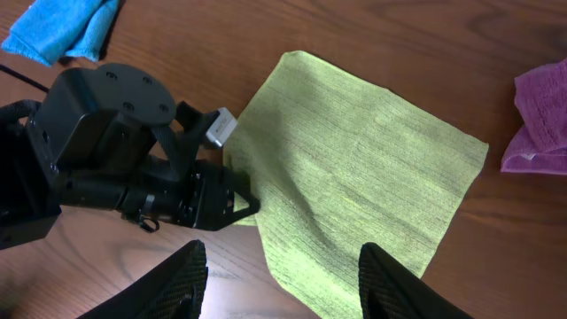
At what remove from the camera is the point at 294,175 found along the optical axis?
38.7 centimetres

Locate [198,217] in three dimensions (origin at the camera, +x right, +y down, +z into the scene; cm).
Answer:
(-7.7, 5.6, 27.1)

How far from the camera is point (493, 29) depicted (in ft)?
1.284

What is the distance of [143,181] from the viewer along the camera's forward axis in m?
0.251

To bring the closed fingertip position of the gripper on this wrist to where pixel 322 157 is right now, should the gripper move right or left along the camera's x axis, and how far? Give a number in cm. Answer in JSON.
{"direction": "right", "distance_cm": 5.7}

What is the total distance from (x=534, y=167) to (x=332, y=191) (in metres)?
0.241

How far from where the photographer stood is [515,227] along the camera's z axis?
1.112ft

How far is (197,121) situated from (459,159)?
0.322m

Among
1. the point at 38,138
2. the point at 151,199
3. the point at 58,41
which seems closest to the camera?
the point at 38,138

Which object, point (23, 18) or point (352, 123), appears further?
point (23, 18)

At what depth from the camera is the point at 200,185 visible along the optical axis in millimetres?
275

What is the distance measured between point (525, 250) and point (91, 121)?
17.80 inches

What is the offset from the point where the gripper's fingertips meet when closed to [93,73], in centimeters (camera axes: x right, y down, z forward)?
(-12.7, -9.3, 9.9)

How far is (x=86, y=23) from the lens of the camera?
0.461 meters

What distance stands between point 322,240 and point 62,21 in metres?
0.520

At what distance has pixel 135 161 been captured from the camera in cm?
22.8

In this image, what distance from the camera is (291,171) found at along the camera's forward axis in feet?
1.277

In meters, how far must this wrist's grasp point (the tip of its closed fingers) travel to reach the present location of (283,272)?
0.281

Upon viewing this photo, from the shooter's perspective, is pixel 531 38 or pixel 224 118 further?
pixel 531 38

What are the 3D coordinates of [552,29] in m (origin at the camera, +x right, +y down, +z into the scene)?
(0.361, -0.171, 0.380)

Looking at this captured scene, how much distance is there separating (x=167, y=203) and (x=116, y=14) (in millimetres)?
402

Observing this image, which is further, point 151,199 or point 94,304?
point 94,304

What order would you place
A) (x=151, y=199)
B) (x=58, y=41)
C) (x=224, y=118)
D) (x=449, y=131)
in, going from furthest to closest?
(x=58, y=41), (x=449, y=131), (x=224, y=118), (x=151, y=199)

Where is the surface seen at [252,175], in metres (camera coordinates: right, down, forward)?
(-0.036, 0.023, 0.374)

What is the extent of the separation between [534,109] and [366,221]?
241 mm

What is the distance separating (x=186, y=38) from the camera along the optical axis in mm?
456

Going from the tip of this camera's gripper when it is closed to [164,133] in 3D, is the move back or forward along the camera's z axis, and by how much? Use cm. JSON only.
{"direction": "forward", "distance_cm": 12.4}
